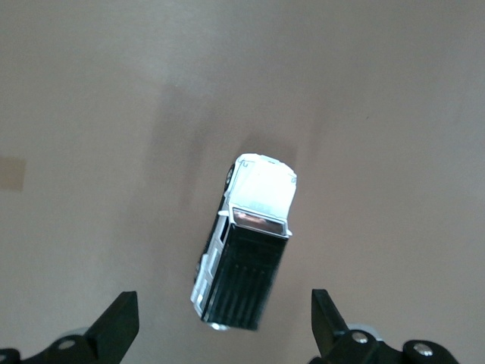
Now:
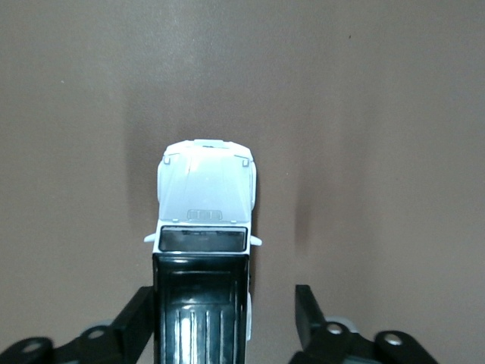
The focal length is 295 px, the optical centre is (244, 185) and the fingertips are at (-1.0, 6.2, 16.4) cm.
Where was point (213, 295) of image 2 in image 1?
[261, 259]
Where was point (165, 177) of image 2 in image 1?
[243, 174]
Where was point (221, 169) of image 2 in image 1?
[277, 180]
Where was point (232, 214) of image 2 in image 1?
[277, 211]
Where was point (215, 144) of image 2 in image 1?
[275, 162]
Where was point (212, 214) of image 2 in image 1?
[265, 208]
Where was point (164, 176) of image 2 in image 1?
[242, 174]
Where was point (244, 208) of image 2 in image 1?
[286, 209]
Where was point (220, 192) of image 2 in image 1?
[274, 195]
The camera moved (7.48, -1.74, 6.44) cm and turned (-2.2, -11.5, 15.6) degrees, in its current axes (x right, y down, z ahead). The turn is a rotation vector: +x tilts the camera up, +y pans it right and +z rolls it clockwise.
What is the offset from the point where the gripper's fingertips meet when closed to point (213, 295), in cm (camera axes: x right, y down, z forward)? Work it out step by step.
In image 1: (261, 259)
Lens distortion: small
Without the rotation = (261, 259) rotated by (2.2, 11.5, -15.6) degrees = (339, 234)
Parallax in x = 339 - 213 = 126 px
Pixels from centre = 339 - 244 = 95 px
Depth = (focal length * move right - pixels from centre * move ahead) / parallax = (295 * 7.48 - 95 * 6.44) / 126 = (2206.6 - 611.8) / 126 = 1594.8 / 126 = 12.7 cm
Right of the camera = (x - centre x) * depth / focal length = (213 - 244) * 12.7 / 295 = -1.3 cm
Down from the camera = (y - centre y) * depth / focal length = (295 - 185) * 12.7 / 295 = 4.7 cm
From the fingertips = (right, down, depth) - fingertips = (-1.3, 4.7, 12.7) - (-1.0, 6.2, 16.4) = (-0.3, -1.5, -3.7) cm
Between the fingers? maybe
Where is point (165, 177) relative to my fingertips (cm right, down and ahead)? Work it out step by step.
In image 1: (243, 174)
Lens distortion: small
Without the rotation = (243, 174) rotated by (2.2, 11.5, -15.6) degrees = (298, 155)
Parallax in x = 298 - 165 = 133 px
Pixels from centre = 298 - 244 = 54 px
Depth = (focal length * move right - pixels from centre * move ahead) / parallax = (295 * 7.48 - 54 * 6.44) / 133 = (2206.6 - 347.76) / 133 = 1858.84 / 133 = 14.0 cm
Right of the camera = (x - centre x) * depth / focal length = (165 - 244) * 14.0 / 295 = -3.7 cm
Down from the camera = (y - centre y) * depth / focal length = (177 - 185) * 14.0 / 295 = -0.4 cm
From the fingertips = (right, down, depth) - fingertips = (-3.7, -0.4, 14.0) - (-1.0, 6.2, 16.4) = (-2.7, -6.6, -2.4) cm
Between the fingers? no
